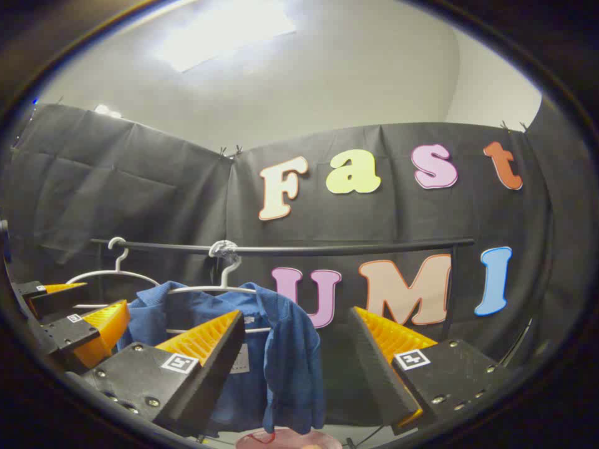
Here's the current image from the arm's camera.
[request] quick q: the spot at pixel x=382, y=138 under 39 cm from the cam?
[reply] No.
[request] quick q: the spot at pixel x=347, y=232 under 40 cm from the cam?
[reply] No.
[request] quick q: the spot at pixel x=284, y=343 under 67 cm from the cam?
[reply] Yes.
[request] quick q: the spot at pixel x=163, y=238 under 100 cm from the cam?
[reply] Yes.
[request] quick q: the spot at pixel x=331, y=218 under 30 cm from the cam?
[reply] No.
